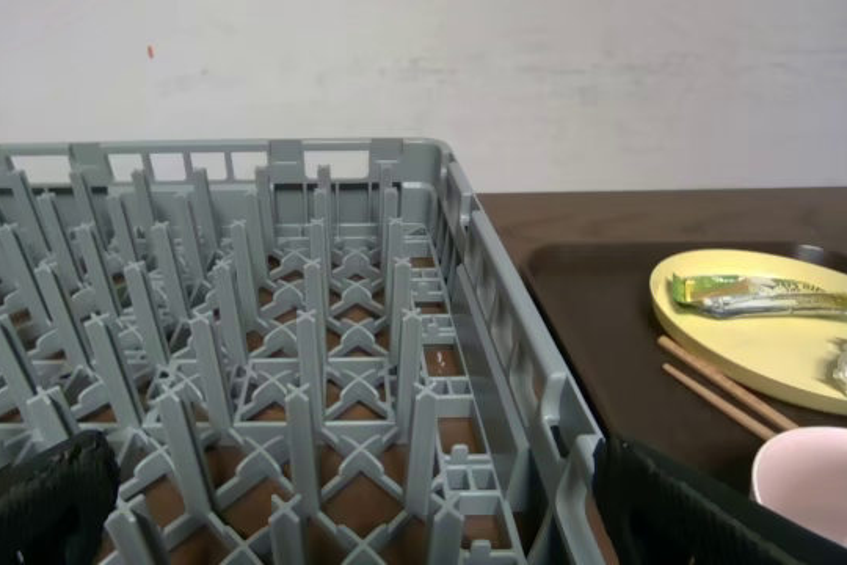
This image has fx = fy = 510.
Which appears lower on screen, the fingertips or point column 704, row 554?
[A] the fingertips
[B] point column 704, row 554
[B] point column 704, row 554
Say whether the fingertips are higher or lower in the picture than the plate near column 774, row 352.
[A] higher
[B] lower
[B] lower
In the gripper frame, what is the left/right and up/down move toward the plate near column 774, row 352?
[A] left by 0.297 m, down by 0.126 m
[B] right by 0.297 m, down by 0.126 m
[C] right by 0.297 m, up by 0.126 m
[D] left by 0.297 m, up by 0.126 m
[B] right by 0.297 m, down by 0.126 m
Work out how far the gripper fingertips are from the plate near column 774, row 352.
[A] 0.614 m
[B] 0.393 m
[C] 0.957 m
[B] 0.393 m
